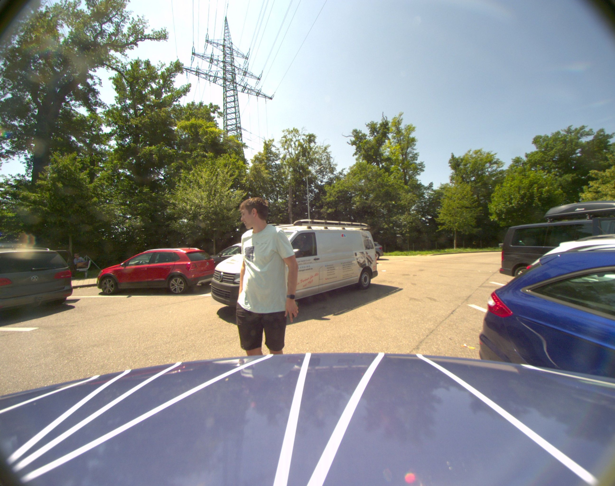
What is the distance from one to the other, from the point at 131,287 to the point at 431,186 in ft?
143

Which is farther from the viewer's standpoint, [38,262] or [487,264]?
[487,264]

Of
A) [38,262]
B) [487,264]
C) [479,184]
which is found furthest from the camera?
[479,184]

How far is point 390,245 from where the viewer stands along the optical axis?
31.9m

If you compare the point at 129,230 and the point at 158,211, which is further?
the point at 158,211

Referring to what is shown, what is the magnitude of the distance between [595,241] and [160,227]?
2592 cm

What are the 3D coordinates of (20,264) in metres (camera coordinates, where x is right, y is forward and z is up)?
(-7.19, 5.39, -0.49)

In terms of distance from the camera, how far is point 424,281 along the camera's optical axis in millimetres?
8572

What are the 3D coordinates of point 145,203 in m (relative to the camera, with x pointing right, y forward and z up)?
(-15.40, 20.43, 3.95)

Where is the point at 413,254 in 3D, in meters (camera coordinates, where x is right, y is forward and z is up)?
(10.55, 21.67, -0.91)

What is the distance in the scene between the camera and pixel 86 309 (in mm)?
6047

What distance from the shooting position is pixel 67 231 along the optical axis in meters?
11.6

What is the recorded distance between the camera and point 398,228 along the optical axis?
28.5 m

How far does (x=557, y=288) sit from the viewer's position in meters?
1.50

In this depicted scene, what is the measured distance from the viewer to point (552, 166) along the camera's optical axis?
4536 centimetres

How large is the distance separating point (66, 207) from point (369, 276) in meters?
16.0

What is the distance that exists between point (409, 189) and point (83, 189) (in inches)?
1424

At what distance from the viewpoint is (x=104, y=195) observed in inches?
507

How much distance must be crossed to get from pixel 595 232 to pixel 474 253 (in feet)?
70.7

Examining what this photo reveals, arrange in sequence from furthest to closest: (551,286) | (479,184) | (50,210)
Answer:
(479,184) → (50,210) → (551,286)

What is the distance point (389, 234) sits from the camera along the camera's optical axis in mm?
30020

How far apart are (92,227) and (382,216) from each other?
27.1 meters

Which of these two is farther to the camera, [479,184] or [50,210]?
[479,184]
